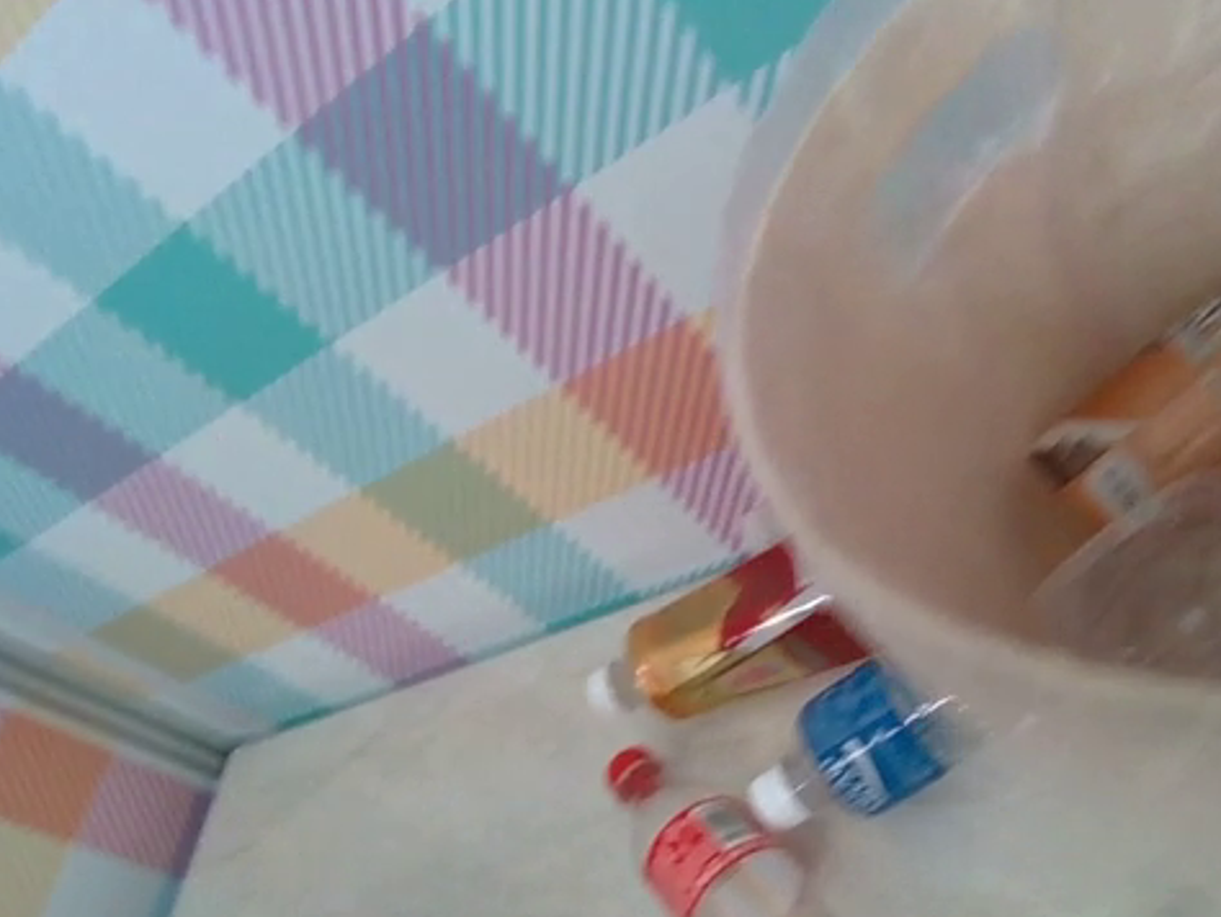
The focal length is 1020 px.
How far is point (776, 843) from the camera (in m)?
0.526
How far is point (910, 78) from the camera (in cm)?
27.1
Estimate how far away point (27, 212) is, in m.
0.487
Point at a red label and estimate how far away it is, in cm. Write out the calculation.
Position in the image: (709, 835)
Endpoints: (657, 894), (747, 809)
Apparent size = sqrt((747 - 657)^2 + (894 - 809)^2) = 124 px
Real size ≈ 5.9 cm
Distance from the camera = focal length * real size / apparent size = 1020 * 5.9 / 124 = 48.5 cm
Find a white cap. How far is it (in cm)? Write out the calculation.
Position in the image: (771, 797)
Endpoints: (760, 776), (793, 829)
Apparent size = sqrt((793 - 760)^2 + (829 - 776)^2) = 62 px
Real size ≈ 2.9 cm
Distance from the camera = focal length * real size / apparent size = 1020 * 2.9 / 62 = 47.7 cm
